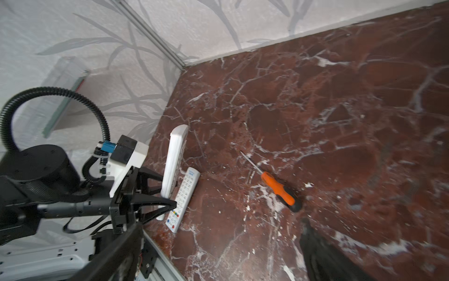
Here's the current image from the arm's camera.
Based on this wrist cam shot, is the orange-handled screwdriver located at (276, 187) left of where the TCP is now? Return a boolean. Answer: False
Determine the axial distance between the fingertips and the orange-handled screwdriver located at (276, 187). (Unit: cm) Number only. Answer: 19.6
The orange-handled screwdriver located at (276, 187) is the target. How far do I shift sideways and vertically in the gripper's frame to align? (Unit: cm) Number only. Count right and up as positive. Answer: 12.6, -14.4
